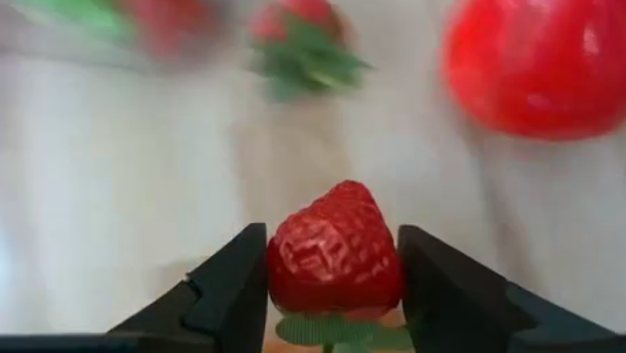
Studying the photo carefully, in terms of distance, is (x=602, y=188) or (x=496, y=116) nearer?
(x=496, y=116)

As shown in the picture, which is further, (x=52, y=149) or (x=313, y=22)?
(x=52, y=149)

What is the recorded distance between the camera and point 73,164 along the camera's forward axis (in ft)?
0.595

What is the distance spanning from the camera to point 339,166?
6.58 inches

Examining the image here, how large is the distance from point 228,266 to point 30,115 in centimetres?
15.7

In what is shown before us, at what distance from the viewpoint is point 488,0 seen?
122mm

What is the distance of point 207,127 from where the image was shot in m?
0.175

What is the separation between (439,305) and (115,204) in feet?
0.467

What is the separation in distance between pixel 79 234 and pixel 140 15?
0.093 m

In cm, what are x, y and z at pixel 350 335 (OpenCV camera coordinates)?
(0.8, 3.5, 9.9)

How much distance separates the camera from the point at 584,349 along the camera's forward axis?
4.8 cm

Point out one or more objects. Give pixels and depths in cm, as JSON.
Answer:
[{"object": "strawberry", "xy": [335, 252], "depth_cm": 9.0}]

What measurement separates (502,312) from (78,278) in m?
0.168

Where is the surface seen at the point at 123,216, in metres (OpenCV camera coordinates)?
(-0.077, 0.016, 0.177)

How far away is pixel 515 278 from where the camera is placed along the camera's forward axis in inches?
6.16

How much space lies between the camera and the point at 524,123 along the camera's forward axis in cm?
12.8

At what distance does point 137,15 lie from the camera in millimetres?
151

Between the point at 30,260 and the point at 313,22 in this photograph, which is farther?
the point at 30,260
